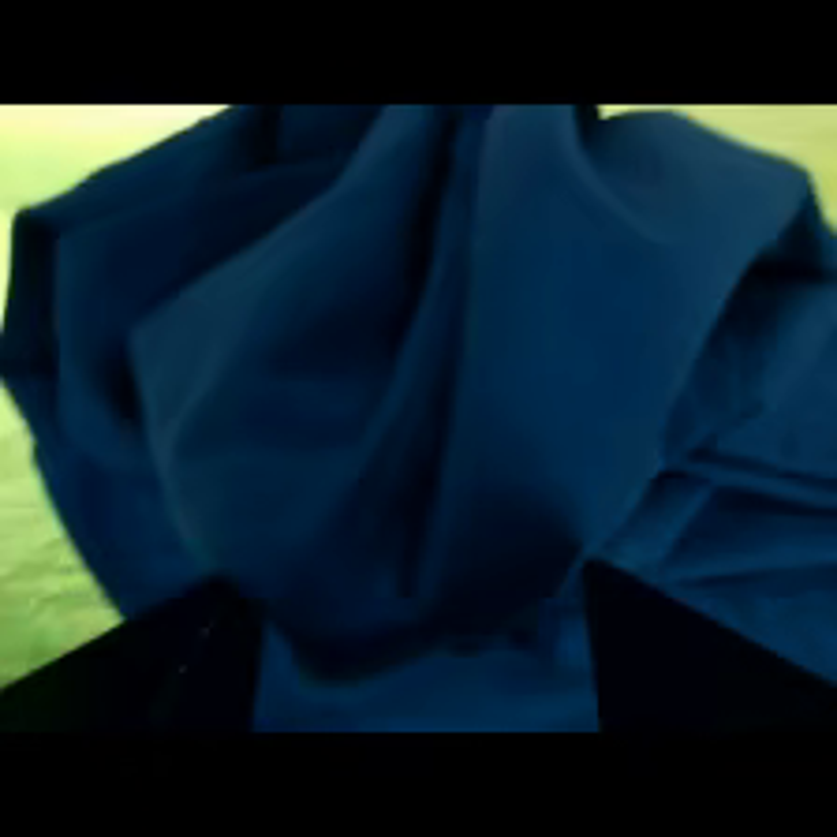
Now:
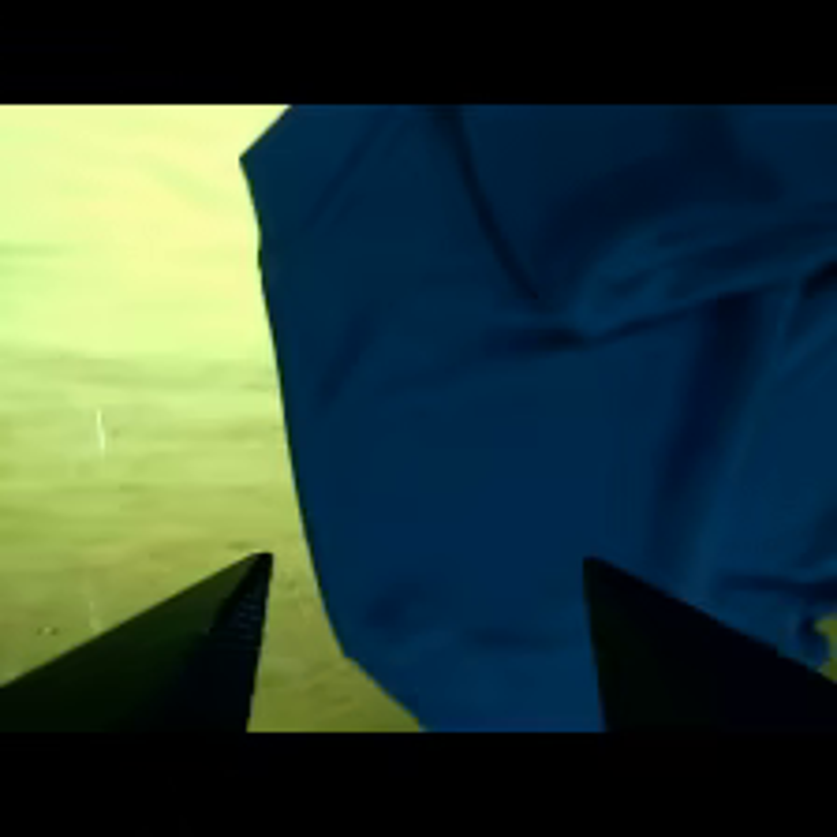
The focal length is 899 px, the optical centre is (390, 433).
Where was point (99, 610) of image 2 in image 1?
out of view
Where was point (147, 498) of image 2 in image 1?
out of view
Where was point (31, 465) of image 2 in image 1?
out of view
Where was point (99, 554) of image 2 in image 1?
out of view
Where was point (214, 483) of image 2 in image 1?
out of view
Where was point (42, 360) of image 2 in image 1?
out of view
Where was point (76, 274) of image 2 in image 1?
out of view
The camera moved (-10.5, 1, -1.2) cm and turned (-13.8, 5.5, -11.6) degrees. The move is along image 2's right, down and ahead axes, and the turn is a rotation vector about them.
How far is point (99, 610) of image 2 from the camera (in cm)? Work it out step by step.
Match in image 1: out of view, so can't triangulate
Depth ≈ 27.0 cm
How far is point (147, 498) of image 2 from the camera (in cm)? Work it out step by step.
Match in image 1: out of view, so can't triangulate
Depth ≈ 25.7 cm
